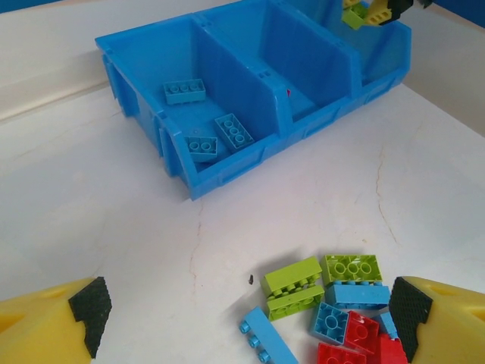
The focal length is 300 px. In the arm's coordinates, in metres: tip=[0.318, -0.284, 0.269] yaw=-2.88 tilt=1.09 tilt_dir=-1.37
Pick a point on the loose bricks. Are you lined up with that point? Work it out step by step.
Loose bricks: at (333, 307)
Spot straight below the gripper: below the image
Gap right in the image ≈ 0.119 m
Gap up in the image ≈ 0.053 m
Image right, in the arm's axes = (cos(yaw), sin(yaw)) = (cos(-2.88), sin(-2.88)) = (-0.966, -0.259)
Image up, in the arm's axes = (-sin(yaw), cos(yaw)) = (0.259, -0.966)
Move = gap right × image right + gap up × image up = 0.119 × (-0.966, -0.259) + 0.053 × (0.259, -0.966) = (-0.101, -0.082) m
New position = tip + move = (0.318, -0.284) + (-0.101, -0.082) = (0.217, -0.366) m
Distance to move = √((-0.101)² + (-0.082)²) = 0.130 m
Lined up (within 0.02 m)? 0.130 ≥ 0.02, so no
